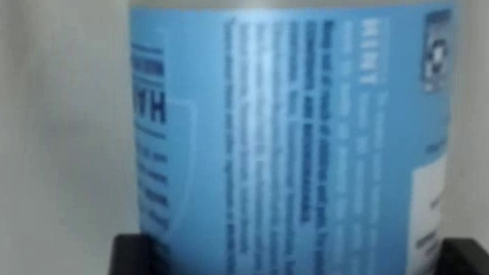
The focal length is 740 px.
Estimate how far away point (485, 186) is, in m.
0.211
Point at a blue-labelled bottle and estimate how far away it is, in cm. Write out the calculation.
Pixel: (288, 203)
Endpoints: (135, 164), (444, 173)
Apparent span = √((444 − 135)² + (173 − 164)²) = 309 px
Actual span ≈ 6.3 cm
Distance = focal length × actual span / apparent span = 740 × 6.3 / 309 = 15.1 cm
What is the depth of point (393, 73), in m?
0.133
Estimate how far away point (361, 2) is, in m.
0.128
